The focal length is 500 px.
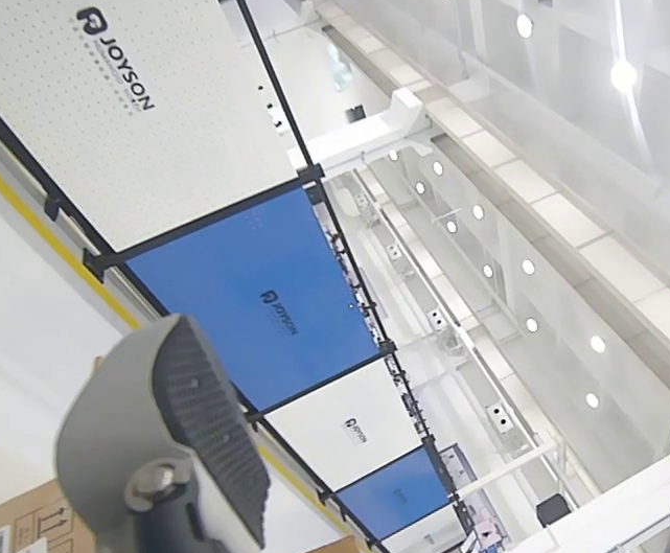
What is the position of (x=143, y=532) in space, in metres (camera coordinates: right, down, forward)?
(-0.029, 0.039, 0.079)

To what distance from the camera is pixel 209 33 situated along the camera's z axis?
227.4cm

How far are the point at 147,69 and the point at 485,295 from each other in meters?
6.669

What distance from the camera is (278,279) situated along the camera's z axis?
121.11 inches

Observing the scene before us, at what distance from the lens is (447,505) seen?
515.9 cm

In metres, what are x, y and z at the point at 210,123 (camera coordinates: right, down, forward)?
(-0.545, -0.681, 2.491)

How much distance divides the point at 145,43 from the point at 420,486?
4.308 m

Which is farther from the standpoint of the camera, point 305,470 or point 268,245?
point 305,470

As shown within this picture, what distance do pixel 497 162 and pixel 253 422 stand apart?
5504 millimetres

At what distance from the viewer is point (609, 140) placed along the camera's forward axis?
5.764 m

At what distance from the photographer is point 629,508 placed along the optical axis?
15.071ft

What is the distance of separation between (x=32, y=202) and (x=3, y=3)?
0.775 metres

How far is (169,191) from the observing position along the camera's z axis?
263.6 cm

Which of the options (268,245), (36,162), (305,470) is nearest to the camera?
(36,162)

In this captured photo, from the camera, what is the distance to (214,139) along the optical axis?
2530 millimetres

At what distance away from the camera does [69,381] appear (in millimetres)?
2036

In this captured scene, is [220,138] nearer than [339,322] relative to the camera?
Yes

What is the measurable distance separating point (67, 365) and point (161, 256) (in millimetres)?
871

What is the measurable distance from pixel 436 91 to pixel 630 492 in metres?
6.906

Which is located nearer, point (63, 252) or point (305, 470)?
point (63, 252)

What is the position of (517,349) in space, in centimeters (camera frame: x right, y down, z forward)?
(282.9, 112.6, 742.1)

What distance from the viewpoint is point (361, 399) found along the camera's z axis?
389.4 centimetres

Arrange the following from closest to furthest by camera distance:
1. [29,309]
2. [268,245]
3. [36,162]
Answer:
[29,309] < [36,162] < [268,245]
